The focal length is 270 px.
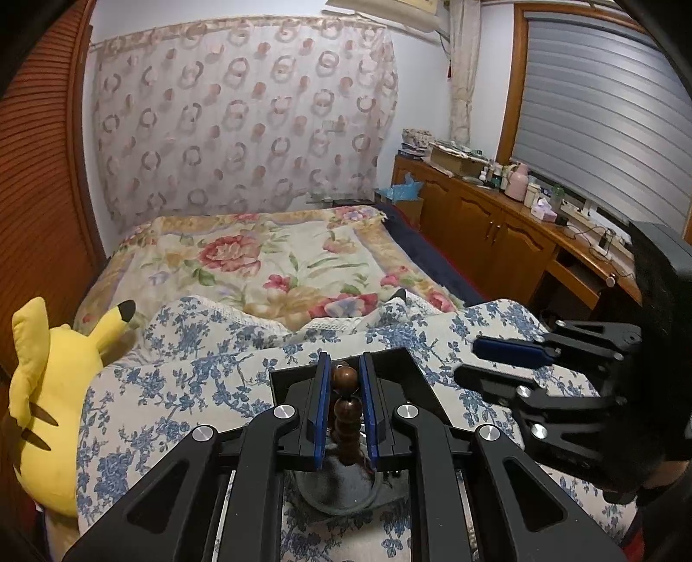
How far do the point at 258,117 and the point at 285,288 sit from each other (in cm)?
143.8

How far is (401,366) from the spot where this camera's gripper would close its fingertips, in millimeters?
131

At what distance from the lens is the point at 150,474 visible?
0.044 meters

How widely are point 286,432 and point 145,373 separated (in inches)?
10.75

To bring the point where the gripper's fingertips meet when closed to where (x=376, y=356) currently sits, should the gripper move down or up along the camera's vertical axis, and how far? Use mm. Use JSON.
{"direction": "down", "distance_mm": 21}

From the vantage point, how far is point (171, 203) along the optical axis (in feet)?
5.161

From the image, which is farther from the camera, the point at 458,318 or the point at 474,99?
the point at 474,99

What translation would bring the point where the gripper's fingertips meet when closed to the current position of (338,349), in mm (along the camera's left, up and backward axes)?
(8, -30, -174)

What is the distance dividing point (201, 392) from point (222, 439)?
0.211 m

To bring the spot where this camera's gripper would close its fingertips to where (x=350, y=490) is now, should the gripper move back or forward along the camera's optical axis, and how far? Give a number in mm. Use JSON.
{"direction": "forward", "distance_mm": 47}

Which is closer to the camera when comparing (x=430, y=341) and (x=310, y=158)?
(x=430, y=341)

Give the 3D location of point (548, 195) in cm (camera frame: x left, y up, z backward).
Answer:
(-127.3, 62.0, -122.9)

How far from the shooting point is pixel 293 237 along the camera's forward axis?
3.664 feet

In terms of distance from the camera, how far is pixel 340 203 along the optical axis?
2.062 m

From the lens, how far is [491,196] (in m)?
1.319

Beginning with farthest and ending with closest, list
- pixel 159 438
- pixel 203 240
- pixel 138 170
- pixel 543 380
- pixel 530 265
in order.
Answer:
pixel 138 170, pixel 530 265, pixel 203 240, pixel 543 380, pixel 159 438

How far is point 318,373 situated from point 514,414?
0.101 metres

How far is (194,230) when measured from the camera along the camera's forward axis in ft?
3.512

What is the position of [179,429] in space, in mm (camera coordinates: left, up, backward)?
(162, -133, -198)

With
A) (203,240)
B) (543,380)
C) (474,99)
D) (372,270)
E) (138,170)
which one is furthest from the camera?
(474,99)

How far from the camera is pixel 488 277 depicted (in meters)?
1.424

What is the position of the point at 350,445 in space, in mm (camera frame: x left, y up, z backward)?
(-3, -84, -131)

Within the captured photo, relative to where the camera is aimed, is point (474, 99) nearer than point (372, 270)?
No

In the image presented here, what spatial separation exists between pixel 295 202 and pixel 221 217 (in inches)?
35.28

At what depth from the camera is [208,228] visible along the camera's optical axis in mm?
1108

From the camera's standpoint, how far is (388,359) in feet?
0.796

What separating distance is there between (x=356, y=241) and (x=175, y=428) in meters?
1.026
